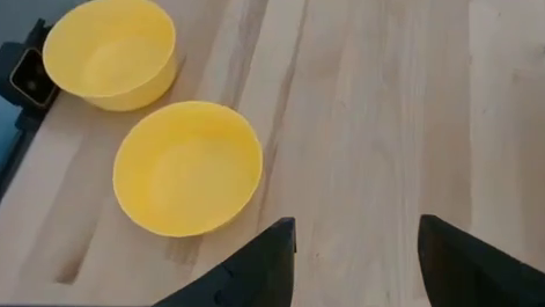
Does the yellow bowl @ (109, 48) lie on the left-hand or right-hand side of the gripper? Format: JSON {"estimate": "left"}
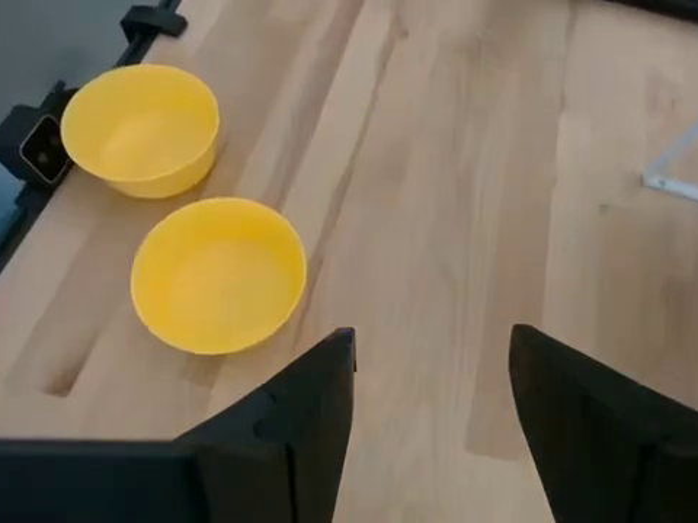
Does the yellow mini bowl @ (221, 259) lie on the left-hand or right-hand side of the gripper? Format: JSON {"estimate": "left"}
